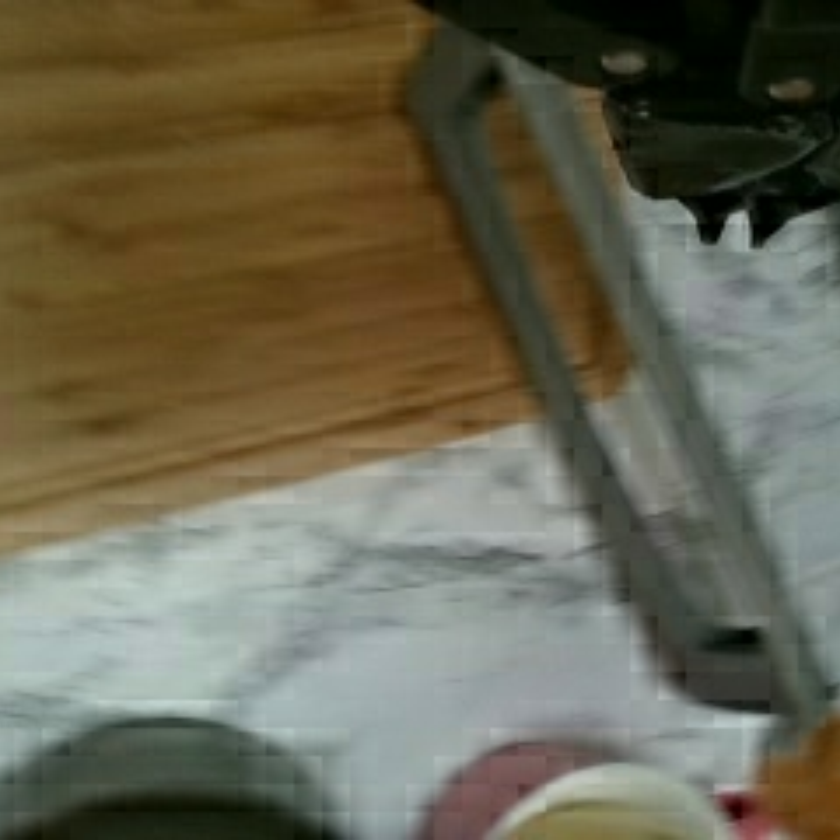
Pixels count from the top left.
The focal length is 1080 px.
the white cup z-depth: 373 mm.
